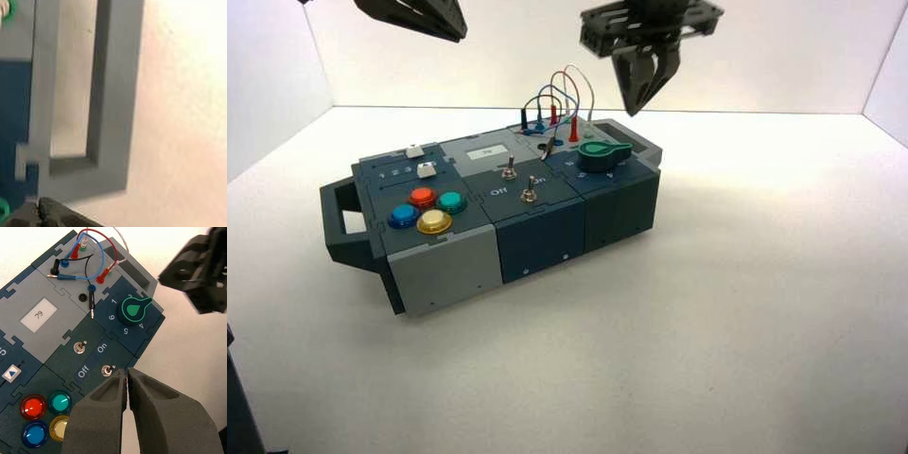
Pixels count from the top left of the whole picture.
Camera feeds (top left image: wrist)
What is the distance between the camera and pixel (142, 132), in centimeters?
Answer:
~30.5 cm
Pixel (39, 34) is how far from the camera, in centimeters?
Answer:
~19.4 cm
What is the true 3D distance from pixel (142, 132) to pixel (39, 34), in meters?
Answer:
~0.131 m
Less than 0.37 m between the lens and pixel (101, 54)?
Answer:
yes
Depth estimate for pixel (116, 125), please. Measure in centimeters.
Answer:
~20.8 cm
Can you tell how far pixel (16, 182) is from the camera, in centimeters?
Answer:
~19.9 cm
